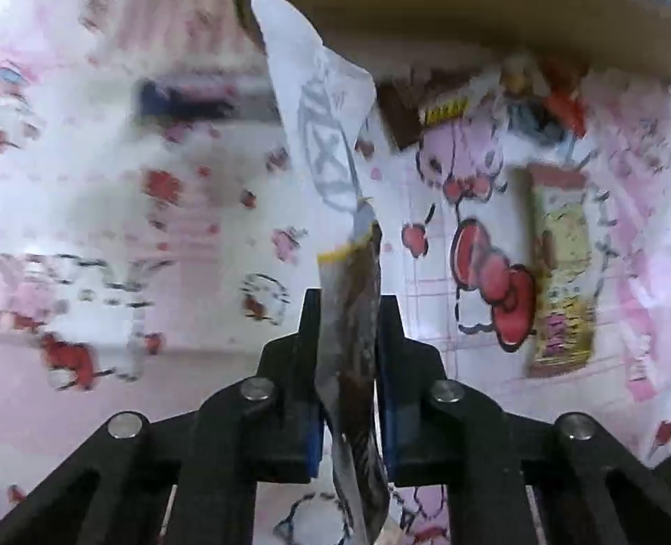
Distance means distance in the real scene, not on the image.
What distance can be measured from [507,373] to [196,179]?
149 millimetres

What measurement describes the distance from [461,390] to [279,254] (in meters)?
0.096

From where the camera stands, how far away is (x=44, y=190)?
14.2cm

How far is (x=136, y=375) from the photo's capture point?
0.146 m

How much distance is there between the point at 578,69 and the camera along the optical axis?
0.188 m

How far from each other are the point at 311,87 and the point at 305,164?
0.016 metres

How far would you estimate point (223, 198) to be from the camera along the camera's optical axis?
0.157 metres

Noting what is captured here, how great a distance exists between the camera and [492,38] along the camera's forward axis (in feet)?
0.518

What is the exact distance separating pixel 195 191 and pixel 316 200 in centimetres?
9.0

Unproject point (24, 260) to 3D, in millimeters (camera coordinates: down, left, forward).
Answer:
(1, 124, 140)

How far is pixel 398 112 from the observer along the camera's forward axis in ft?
0.555

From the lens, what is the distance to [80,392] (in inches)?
5.56

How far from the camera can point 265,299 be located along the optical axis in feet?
0.518

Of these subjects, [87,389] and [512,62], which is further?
[512,62]

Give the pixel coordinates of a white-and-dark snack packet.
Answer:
[340,183]

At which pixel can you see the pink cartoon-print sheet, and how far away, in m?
(66, 169), 0.144 m

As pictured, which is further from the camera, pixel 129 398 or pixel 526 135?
pixel 526 135

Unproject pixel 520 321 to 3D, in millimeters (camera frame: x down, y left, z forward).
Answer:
(23, -80, 176)
